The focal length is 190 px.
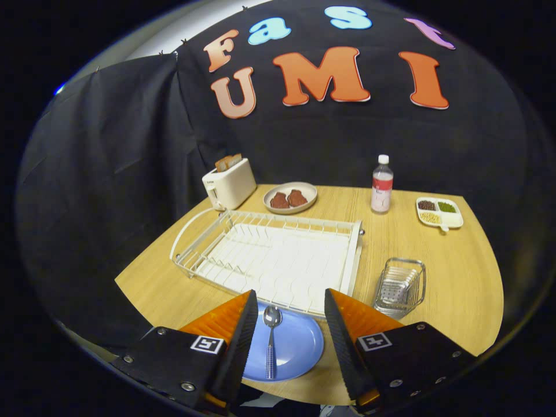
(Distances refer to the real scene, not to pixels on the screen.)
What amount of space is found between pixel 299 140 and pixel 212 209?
478 millimetres

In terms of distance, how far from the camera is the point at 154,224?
93.2 cm

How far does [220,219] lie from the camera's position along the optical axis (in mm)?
510

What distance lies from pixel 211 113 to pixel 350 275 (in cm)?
105.1

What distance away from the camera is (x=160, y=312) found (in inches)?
12.57

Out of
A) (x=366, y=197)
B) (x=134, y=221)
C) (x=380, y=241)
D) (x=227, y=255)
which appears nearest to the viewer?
(x=380, y=241)

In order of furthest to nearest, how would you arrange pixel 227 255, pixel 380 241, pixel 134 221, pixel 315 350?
pixel 134 221 → pixel 227 255 → pixel 380 241 → pixel 315 350

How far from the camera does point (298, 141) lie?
0.748 m

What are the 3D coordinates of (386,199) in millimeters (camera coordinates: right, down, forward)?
(299, -31, 464)

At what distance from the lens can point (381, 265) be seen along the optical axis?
348 millimetres

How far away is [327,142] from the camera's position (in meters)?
0.683

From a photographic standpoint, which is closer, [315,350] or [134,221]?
[315,350]

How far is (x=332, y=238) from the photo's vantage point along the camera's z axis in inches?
17.47

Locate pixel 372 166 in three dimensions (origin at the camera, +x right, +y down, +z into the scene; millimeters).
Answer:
(354, -187, 643)

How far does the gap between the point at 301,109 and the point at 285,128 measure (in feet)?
0.397

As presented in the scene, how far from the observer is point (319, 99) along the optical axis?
58.6 cm

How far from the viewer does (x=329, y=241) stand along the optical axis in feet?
1.432

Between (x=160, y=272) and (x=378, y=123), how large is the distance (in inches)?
35.16

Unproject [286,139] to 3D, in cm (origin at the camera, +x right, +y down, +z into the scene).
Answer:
(3.5, -34.2, 76.7)

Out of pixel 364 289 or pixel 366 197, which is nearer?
pixel 364 289

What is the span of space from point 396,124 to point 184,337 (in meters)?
0.748

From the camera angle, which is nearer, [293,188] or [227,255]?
[227,255]

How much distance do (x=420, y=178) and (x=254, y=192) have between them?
676mm
